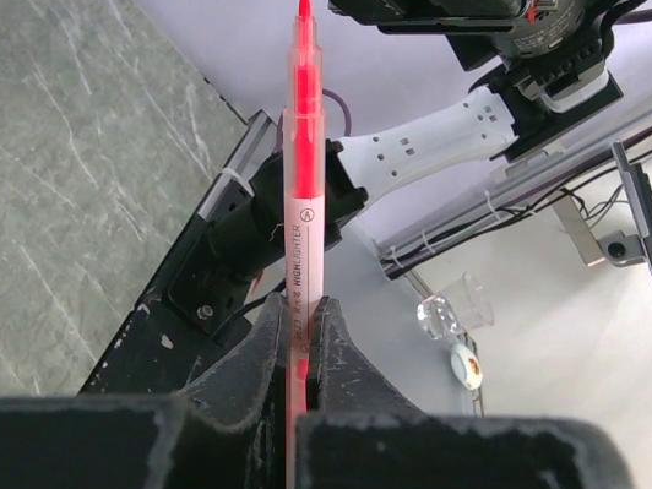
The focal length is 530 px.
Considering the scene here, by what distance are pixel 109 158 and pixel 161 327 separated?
158mm

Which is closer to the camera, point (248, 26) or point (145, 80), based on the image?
point (145, 80)

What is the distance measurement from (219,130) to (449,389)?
49.8 cm

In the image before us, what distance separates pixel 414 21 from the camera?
16.4cm

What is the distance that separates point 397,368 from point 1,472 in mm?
685

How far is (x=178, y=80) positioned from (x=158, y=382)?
368 mm

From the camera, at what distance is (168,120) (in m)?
0.554

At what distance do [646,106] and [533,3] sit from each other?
23.96 inches

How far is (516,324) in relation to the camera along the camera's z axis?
1120 millimetres

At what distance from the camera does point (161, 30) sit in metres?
0.630

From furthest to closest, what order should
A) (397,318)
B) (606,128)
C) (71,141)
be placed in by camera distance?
(397,318)
(606,128)
(71,141)

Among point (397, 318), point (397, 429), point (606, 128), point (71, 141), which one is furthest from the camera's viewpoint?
point (397, 318)

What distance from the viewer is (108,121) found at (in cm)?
48.0

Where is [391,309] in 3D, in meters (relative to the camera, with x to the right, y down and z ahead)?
(0.095, 0.094, 0.762)

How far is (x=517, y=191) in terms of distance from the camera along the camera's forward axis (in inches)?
28.58

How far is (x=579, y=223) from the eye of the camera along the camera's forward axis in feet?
2.568

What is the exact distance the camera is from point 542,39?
0.833 ft

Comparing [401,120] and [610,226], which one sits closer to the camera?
[401,120]

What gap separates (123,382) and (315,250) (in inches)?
11.52

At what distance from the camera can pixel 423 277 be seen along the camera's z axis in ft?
3.002

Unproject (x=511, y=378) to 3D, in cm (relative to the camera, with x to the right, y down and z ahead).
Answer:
(44.1, 31.7, 124.7)

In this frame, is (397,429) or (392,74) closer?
(397,429)

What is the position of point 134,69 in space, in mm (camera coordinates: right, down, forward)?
(-199, -182, 550)
